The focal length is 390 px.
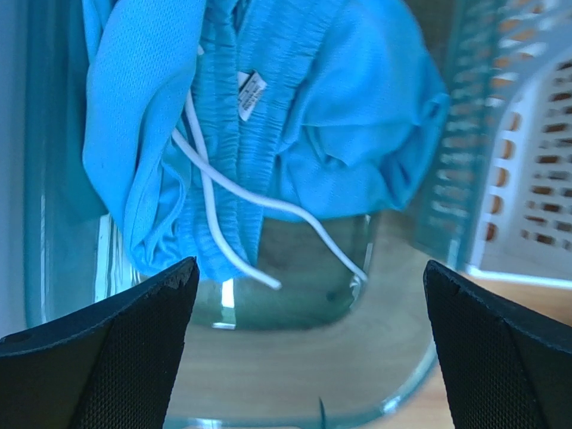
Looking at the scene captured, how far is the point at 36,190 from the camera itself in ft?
0.93

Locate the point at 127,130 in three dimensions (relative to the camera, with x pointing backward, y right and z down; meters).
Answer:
(-0.221, -0.088, -0.047)

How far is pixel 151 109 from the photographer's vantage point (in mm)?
224

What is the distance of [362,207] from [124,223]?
165 millimetres

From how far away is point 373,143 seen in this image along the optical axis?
0.26 metres

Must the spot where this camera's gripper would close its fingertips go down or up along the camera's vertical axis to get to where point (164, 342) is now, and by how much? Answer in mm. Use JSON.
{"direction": "down", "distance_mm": 18}

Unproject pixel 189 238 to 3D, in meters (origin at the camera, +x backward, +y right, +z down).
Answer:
(-0.268, -0.065, 0.016)

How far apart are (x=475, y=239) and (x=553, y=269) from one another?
0.09 m

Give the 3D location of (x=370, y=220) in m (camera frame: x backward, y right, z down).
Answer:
(-0.313, 0.070, 0.005)

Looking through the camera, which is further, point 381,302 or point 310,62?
point 381,302

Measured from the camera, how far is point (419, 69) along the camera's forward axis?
0.25 m

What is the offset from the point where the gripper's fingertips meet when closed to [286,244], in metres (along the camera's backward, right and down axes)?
(-0.161, -0.009, 0.004)

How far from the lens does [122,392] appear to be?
0.302 ft

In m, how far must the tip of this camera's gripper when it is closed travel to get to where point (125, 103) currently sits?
0.14

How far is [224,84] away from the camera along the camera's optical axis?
0.24m

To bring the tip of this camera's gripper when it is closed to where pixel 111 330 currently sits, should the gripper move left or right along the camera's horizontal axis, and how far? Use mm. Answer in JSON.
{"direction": "left", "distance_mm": 48}

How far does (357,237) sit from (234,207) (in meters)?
0.11

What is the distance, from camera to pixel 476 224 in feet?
0.75

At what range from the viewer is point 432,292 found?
0.13 meters

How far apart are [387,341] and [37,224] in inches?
11.29

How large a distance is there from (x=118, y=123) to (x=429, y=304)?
18.4cm

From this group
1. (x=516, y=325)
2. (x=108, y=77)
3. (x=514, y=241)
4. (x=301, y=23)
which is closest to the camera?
(x=516, y=325)

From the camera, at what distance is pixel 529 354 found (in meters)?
0.07

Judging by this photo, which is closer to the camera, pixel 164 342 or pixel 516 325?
pixel 516 325

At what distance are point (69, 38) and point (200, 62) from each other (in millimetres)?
92

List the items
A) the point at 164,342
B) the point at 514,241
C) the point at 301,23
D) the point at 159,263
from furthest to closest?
the point at 514,241, the point at 159,263, the point at 301,23, the point at 164,342
